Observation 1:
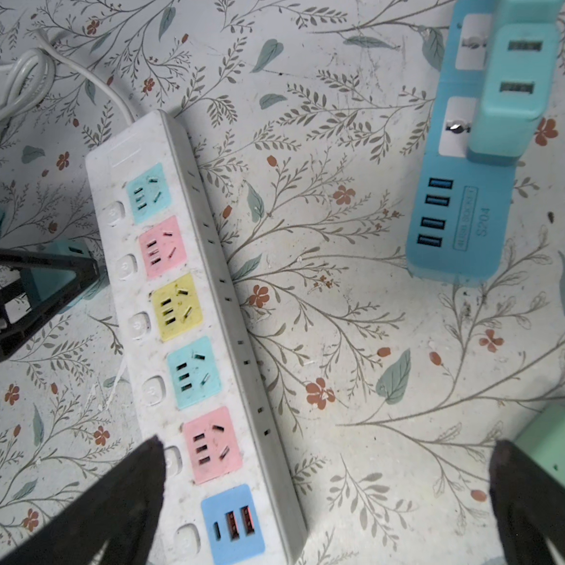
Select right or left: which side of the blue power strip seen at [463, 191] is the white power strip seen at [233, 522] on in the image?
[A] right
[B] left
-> [B] left
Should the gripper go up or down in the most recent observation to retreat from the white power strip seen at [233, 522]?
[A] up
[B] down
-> [A] up
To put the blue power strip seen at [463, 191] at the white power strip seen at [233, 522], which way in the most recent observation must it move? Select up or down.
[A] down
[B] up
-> [A] down
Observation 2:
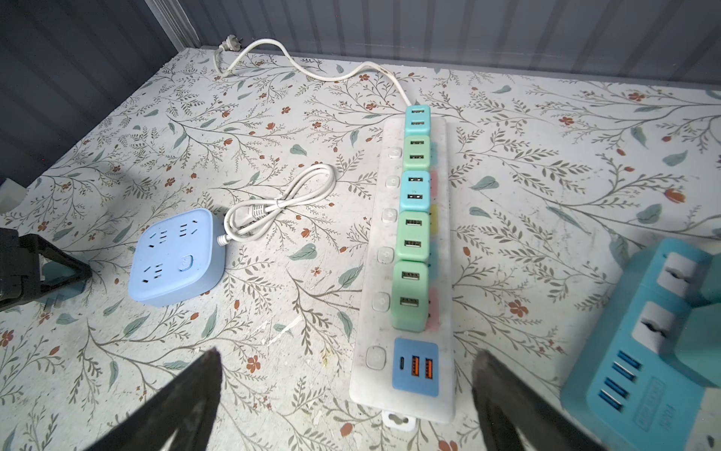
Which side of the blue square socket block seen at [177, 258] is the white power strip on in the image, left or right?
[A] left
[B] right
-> [B] right
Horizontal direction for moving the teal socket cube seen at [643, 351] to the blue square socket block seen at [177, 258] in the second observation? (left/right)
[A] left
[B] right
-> [A] left
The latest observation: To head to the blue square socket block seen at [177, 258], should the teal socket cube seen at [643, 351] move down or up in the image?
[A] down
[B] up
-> [B] up
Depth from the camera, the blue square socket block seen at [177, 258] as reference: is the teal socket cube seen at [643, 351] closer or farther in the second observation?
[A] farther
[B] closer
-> [B] closer
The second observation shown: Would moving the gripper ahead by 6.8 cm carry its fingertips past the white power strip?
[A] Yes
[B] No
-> [B] No
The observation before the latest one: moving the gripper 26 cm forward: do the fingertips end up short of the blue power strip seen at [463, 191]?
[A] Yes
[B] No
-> [B] No
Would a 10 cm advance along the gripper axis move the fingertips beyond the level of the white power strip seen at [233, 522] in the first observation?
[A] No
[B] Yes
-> [B] Yes
